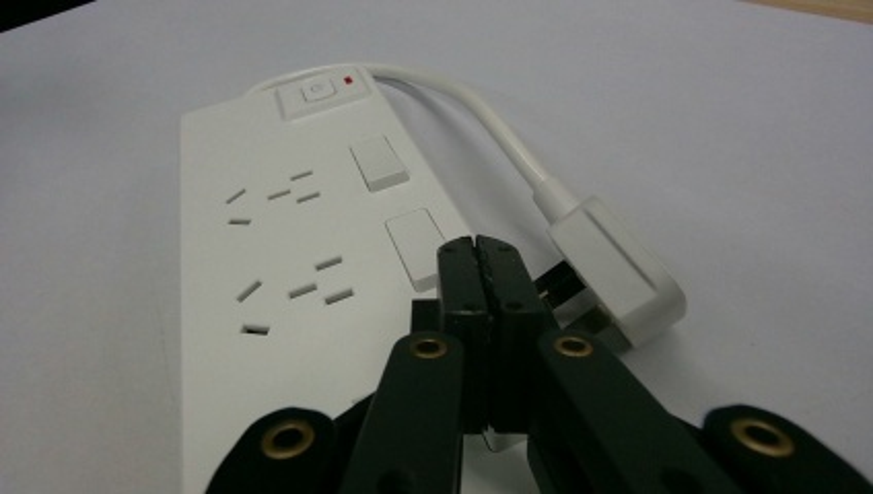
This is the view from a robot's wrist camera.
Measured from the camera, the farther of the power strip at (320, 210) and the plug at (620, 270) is the power strip.
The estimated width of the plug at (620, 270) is 1.6 centimeters.
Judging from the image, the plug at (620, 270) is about 5.4 centimeters long.
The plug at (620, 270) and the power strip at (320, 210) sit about 9.0 centimeters from each other.
